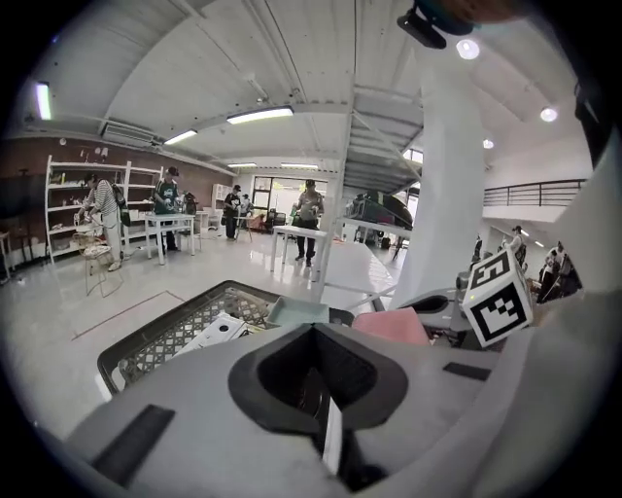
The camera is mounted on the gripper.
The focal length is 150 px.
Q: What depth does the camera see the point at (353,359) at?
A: 64 mm.
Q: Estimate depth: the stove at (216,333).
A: 276 mm.
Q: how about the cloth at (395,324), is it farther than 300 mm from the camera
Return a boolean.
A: False
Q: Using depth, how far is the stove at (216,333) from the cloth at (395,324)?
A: 366 mm.
